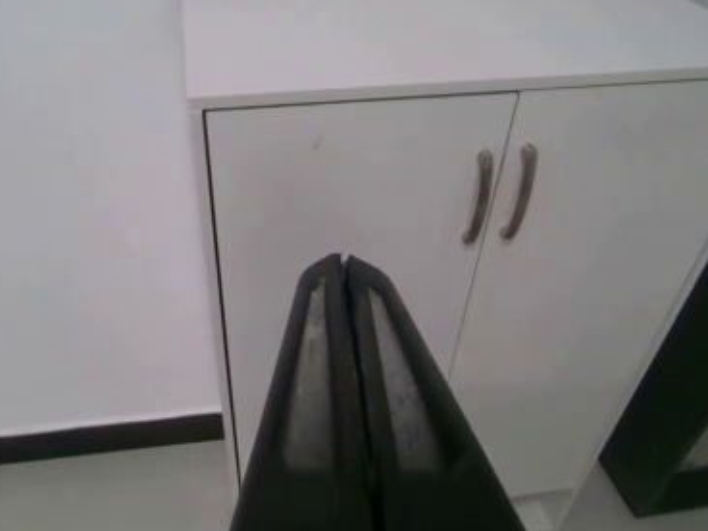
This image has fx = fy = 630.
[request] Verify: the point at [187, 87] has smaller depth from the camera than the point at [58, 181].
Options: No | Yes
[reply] Yes
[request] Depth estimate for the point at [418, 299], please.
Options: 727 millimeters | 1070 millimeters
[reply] 727 millimeters
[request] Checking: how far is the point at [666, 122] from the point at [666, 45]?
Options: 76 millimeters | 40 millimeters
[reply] 76 millimeters
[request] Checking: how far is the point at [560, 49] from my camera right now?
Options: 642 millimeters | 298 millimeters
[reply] 642 millimeters
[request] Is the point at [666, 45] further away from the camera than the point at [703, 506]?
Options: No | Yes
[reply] No
